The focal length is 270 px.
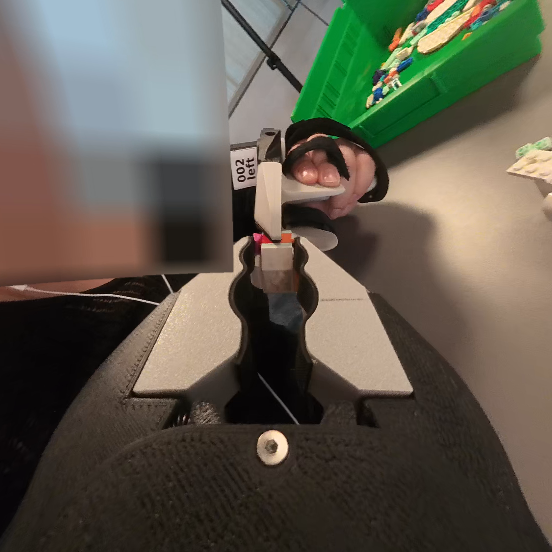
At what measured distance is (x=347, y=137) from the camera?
23.0 centimetres

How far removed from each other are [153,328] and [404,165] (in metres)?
0.284

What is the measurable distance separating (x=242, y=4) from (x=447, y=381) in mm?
3086

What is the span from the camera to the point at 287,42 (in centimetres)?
226.1

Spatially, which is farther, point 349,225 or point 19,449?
point 349,225

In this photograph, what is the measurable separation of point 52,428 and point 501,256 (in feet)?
1.024

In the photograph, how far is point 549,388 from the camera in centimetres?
12.5

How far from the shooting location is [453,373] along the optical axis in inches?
2.72

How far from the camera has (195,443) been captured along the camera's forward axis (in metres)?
0.052

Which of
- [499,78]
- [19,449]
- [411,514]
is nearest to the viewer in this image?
[411,514]

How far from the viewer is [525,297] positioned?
0.146m

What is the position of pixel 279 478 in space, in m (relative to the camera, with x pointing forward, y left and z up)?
(0.048, -0.001, -0.035)

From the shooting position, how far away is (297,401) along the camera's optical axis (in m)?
0.295

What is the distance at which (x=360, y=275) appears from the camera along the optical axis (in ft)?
0.826

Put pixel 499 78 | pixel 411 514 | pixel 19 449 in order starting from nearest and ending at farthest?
1. pixel 411 514
2. pixel 19 449
3. pixel 499 78

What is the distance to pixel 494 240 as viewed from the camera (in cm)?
17.0

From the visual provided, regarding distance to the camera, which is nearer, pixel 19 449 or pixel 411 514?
pixel 411 514

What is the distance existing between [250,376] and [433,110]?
0.321 meters

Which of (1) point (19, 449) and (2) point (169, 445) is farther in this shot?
(1) point (19, 449)

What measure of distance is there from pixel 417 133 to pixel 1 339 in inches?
15.86

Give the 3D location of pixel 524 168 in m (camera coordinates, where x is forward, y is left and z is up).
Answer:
(0.147, -0.140, 0.060)

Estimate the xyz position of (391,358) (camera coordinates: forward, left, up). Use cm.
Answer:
(7.2, -3.1, -2.2)

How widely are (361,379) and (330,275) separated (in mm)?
45
